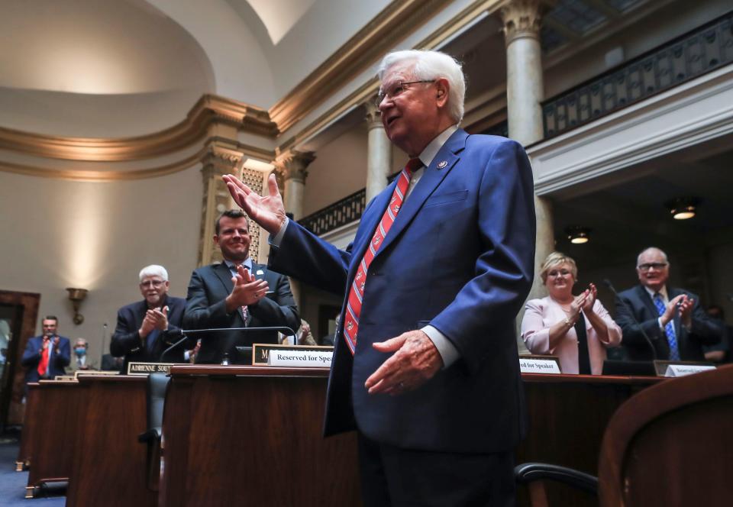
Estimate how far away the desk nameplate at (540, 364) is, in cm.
226.8
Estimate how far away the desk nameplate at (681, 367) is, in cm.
234.4
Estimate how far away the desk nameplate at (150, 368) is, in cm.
289.1
